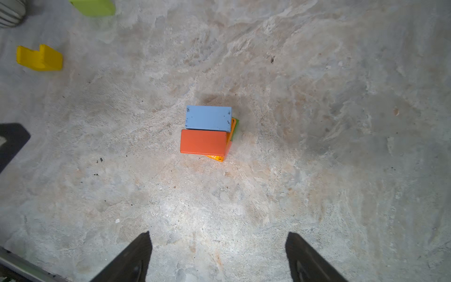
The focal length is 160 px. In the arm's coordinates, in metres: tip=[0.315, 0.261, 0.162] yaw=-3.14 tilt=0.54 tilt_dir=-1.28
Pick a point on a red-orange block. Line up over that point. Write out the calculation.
Red-orange block: pixel (203, 141)
Going straight down, the gripper lands at: (231, 191)
Gap right in the image ≈ -0.034 m
Gap up in the image ≈ 0.067 m
Image right, in the arm's axes = (cos(yaw), sin(yaw)) = (cos(-3.14), sin(-3.14)) = (-1.000, -0.002)
Image up, in the arm's axes = (-sin(yaw), cos(yaw)) = (0.002, -1.000)
Move = gap right × image right + gap up × image up = -0.034 × (-1.000, -0.002) + 0.067 × (0.002, -1.000) = (0.034, -0.067) m
Goal = tip + move = (0.315, 0.261) + (0.034, -0.067) = (0.349, 0.194) m
Distance to move = √(0.034² + (-0.067)²) = 0.075 m
Lined up before moving (within 0.02 m)? 0.075 ≥ 0.02, so no
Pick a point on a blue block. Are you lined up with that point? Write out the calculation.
Blue block: pixel (208, 118)
Going straight down, the gripper lands at: (231, 191)
Gap right in the image ≈ -0.027 m
Gap up in the image ≈ 0.096 m
Image right, in the arm's axes = (cos(yaw), sin(yaw)) = (cos(-3.14), sin(-3.14)) = (-1.000, -0.002)
Image up, in the arm's axes = (-sin(yaw), cos(yaw)) = (0.002, -1.000)
Move = gap right × image right + gap up × image up = -0.027 × (-1.000, -0.002) + 0.096 × (0.002, -1.000) = (0.027, -0.096) m
Goal = tip + move = (0.315, 0.261) + (0.027, -0.096) = (0.342, 0.165) m
Distance to move = √(0.027² + (-0.096)²) = 0.100 m
Lined up (within 0.02 m)? 0.100 ≥ 0.02, so no
